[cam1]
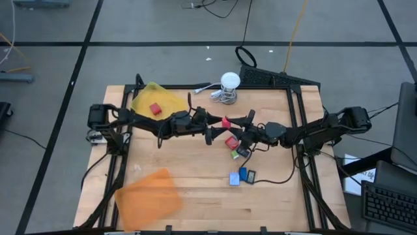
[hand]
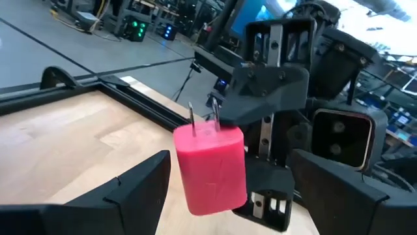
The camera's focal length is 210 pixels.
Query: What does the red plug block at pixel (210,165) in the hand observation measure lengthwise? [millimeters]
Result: 49mm
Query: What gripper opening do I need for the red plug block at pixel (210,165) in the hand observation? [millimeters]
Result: 33mm
